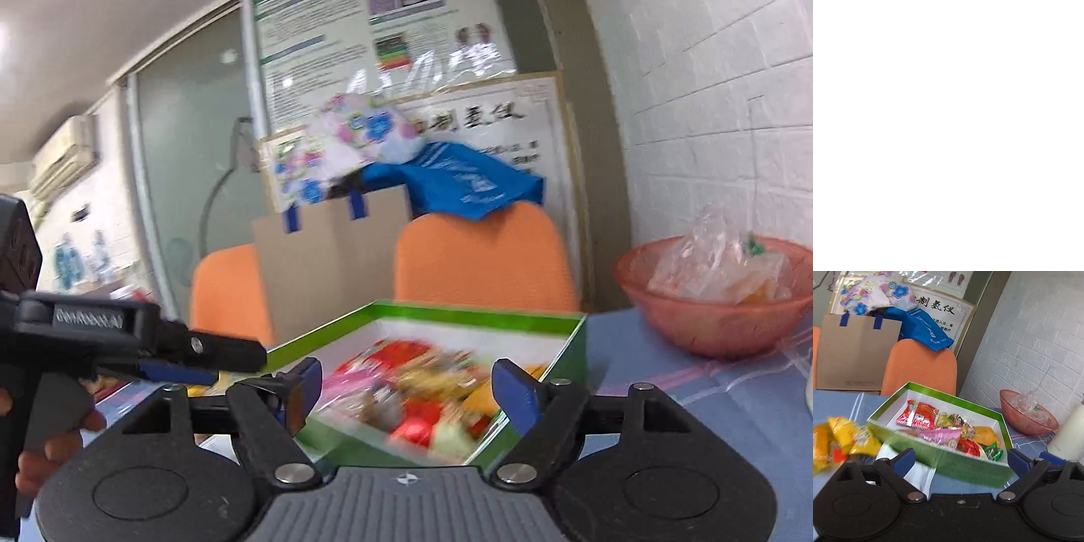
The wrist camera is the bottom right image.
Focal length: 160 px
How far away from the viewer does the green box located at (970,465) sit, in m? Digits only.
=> 0.238
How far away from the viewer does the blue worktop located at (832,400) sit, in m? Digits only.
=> 0.325
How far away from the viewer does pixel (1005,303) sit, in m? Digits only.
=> 0.809
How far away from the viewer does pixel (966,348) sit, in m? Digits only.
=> 1.040
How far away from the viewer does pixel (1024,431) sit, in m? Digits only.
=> 0.457
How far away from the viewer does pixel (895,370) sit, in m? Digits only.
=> 0.624
